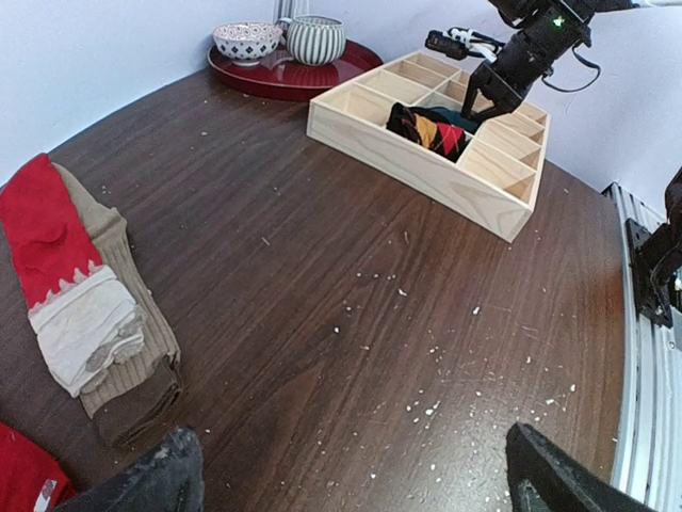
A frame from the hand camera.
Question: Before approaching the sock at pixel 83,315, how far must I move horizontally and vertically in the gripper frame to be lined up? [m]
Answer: You'd move 0.193 m left and 0.031 m down.

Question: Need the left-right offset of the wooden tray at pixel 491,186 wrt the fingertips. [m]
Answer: That's 0.133 m right.

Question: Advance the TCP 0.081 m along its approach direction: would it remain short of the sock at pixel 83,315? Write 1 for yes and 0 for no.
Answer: 1

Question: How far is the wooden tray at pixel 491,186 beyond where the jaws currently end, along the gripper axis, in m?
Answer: About 0.271 m along the axis.

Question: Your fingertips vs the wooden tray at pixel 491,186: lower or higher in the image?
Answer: The fingertips are lower in the image.

